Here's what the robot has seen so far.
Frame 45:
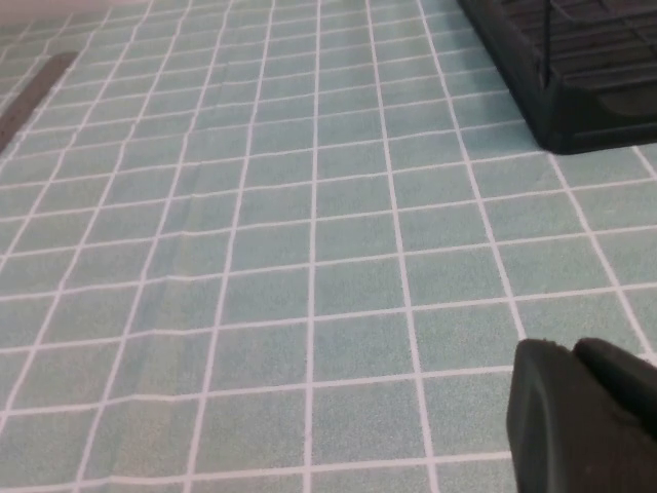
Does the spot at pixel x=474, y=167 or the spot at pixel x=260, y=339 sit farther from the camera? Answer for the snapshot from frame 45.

spot at pixel x=474, y=167

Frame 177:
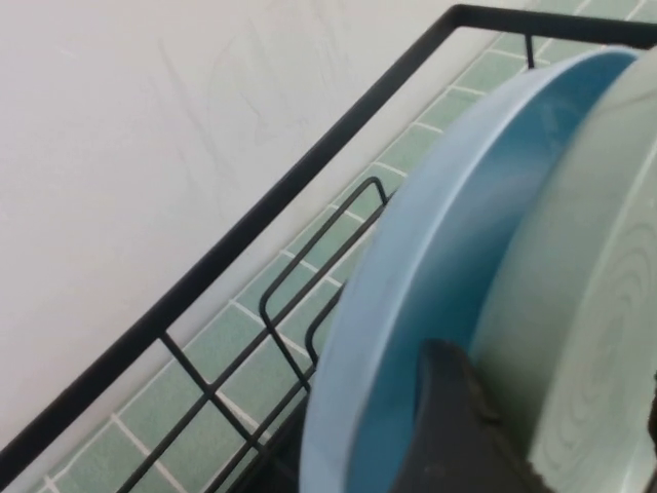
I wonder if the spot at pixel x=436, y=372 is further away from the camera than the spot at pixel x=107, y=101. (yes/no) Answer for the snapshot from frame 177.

no

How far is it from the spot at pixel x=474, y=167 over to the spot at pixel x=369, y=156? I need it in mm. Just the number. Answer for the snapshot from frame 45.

84

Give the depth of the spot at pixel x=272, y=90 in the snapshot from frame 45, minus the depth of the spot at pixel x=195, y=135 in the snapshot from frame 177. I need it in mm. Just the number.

209

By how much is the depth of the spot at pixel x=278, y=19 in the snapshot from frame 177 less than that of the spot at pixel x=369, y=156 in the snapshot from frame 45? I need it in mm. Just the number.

68

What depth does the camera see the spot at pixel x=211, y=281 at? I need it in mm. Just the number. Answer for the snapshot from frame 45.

404

